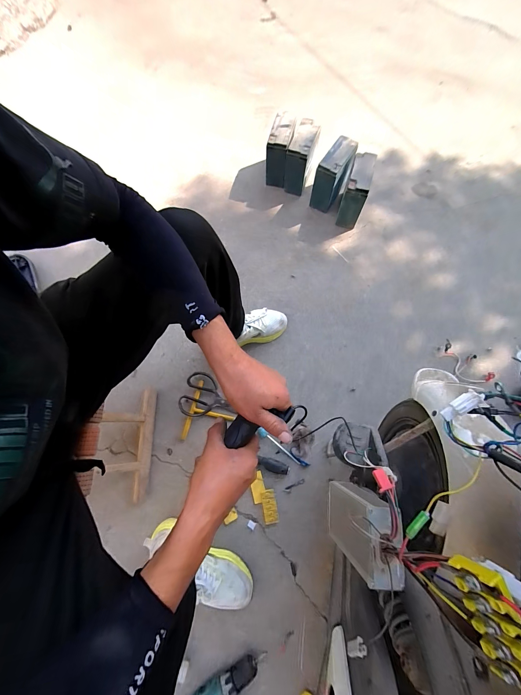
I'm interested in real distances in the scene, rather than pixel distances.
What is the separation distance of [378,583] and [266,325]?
62.2 cm

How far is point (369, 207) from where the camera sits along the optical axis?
105.1 centimetres

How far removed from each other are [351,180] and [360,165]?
0.251 ft

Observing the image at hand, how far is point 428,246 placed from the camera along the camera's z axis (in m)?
0.989

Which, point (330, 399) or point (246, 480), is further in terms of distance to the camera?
point (330, 399)

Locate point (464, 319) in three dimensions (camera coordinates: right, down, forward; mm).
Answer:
(683, -94, 876)

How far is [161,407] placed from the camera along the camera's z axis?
2.607 ft

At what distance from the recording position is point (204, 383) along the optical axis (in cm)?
80.4

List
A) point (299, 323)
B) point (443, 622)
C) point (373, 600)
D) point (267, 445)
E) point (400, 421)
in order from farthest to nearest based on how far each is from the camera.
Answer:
1. point (299, 323)
2. point (267, 445)
3. point (400, 421)
4. point (373, 600)
5. point (443, 622)

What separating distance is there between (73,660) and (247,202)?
118.5cm

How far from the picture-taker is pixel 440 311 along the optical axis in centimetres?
89.0

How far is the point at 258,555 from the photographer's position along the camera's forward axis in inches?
26.38

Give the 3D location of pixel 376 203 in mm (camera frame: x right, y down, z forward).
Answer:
(474, -584, 1065)

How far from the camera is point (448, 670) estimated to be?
252mm

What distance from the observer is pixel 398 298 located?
0.914 m

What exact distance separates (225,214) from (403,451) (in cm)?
98.5

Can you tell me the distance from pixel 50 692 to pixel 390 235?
4.124 feet

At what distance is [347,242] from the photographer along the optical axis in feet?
3.262

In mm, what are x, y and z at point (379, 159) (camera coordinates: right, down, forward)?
(535, -850, 1181)

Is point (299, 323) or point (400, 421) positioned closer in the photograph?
point (400, 421)

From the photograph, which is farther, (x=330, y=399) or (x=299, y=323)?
(x=299, y=323)

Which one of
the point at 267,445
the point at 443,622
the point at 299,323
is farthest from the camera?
the point at 299,323

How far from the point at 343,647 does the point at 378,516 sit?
285 millimetres
